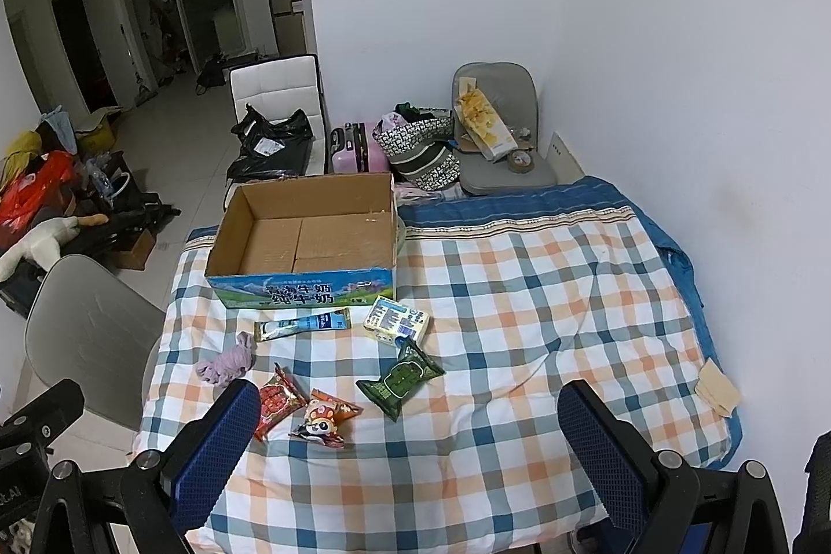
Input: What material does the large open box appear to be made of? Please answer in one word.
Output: Cardboard
Input: In the real world, how long is the pale yellow carton near 398,322?
Output: Measured end to end, the pale yellow carton near 398,322 is approximately 10 cm.
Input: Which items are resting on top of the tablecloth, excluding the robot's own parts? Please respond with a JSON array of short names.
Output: ["open box", "blue tube-shaped package", "small yellow and white box", "green packet", "red packet", "orange and white packet", "purple cloth"]
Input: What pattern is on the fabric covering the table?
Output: Blue, orange and white checks
Input: How wide does the hand have to open to take the pale yellow carton near 398,322?
Output: The pale yellow carton near 398,322 has a width of 7 cm.
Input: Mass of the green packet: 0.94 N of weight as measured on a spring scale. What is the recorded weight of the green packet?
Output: The recorded weight of the green packet is 0.94 N.
